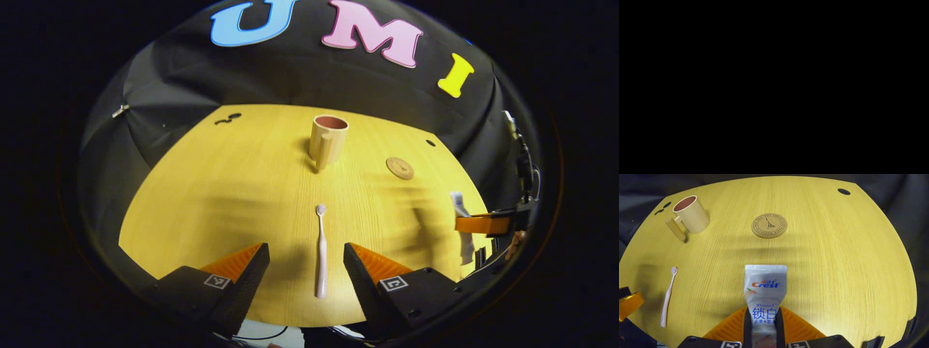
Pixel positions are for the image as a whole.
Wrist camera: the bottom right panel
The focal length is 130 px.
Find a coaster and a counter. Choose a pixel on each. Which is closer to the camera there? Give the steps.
Coaster: pixel (769, 225), depth: about 33.1 cm
Counter: pixel (847, 265), depth: about 24.4 cm
Comparison: 24.4 < 33.1
Closer: counter
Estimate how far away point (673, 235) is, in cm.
36.9
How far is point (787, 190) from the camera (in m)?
0.428
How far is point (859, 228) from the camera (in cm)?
29.5
